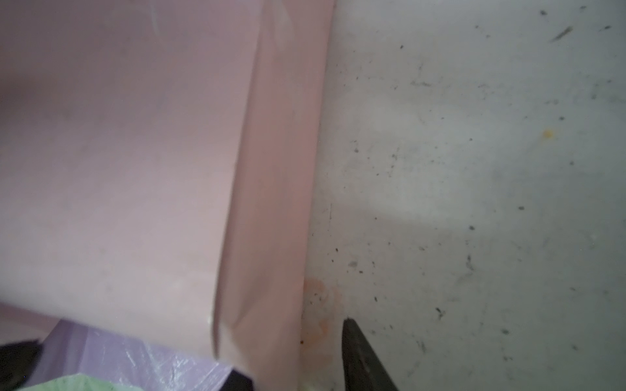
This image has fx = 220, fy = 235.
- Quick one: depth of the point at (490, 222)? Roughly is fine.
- 0.10 metres
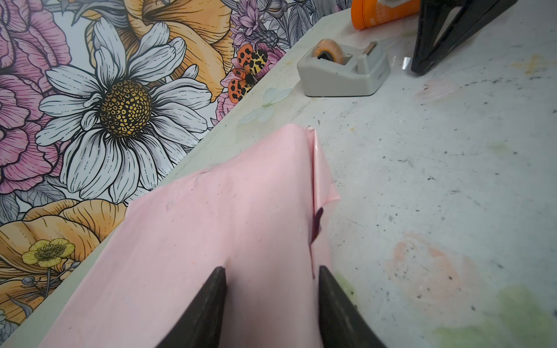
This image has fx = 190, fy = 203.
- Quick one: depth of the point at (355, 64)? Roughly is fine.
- 0.25 metres
